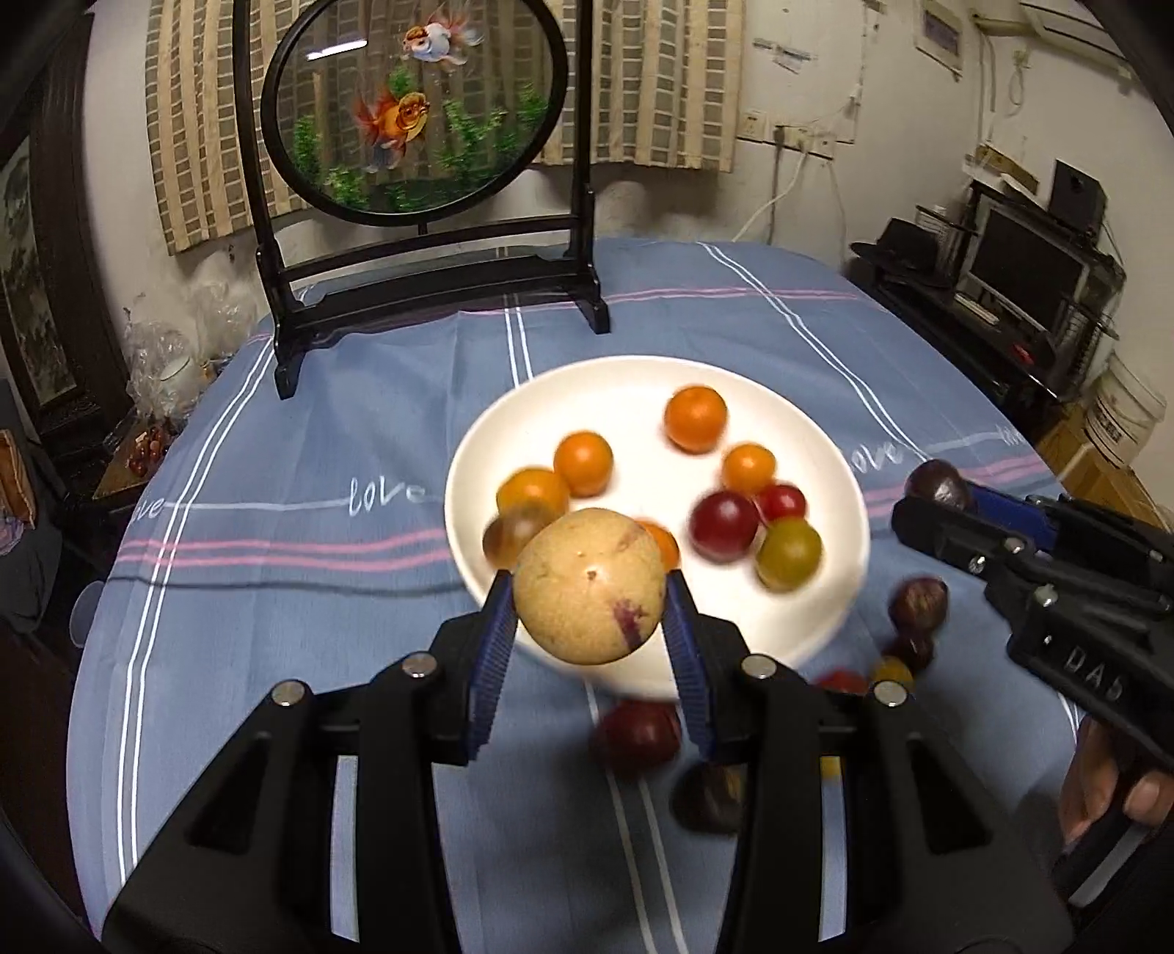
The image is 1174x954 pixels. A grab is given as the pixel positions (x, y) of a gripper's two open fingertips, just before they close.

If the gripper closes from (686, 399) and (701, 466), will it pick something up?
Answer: Yes

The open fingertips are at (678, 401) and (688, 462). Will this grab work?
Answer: Yes

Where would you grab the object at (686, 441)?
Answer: [[648, 419], [737, 442]]

